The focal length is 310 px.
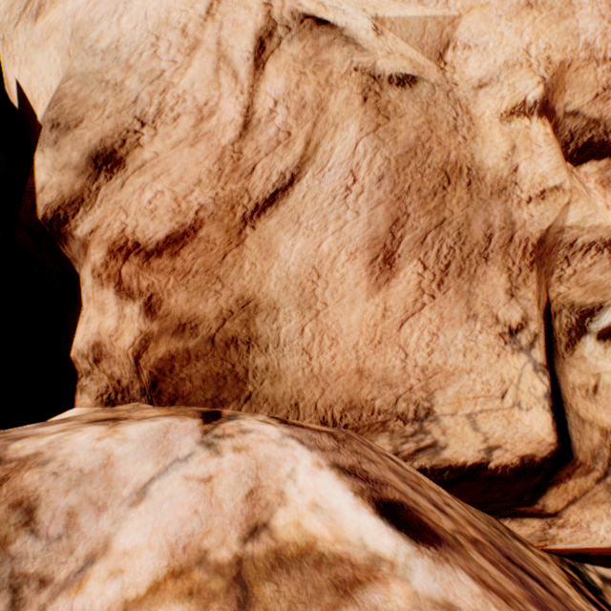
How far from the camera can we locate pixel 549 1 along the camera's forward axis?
3668mm

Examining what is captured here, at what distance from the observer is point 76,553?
1756 millimetres

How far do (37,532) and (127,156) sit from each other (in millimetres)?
2991

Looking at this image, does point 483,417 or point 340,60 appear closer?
point 340,60

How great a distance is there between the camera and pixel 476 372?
3.03 meters

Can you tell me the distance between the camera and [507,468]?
3273mm

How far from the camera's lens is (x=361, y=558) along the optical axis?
188 centimetres

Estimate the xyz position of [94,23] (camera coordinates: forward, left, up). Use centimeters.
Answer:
(319, 220, 295)

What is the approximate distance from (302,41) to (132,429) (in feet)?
12.0

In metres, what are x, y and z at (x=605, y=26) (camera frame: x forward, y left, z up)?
(3.78, -3.72, 3.46)

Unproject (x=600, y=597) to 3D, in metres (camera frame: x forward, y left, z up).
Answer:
(3.54, -3.41, -3.38)

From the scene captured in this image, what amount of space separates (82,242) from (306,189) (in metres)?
2.30

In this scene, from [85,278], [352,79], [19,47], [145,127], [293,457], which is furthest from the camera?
[19,47]

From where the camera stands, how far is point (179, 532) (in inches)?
69.2

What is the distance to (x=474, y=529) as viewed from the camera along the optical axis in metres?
2.85

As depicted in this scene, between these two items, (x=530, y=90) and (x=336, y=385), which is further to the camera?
(x=530, y=90)

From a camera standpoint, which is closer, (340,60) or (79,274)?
(340,60)

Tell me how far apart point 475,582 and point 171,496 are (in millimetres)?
1931

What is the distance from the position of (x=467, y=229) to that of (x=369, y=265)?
3.72 feet

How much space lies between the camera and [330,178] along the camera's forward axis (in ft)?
9.18

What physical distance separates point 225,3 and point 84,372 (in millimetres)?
4168

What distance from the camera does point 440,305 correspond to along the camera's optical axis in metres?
3.00

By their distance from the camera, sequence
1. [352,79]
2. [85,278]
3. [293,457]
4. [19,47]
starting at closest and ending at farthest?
1. [293,457]
2. [352,79]
3. [85,278]
4. [19,47]
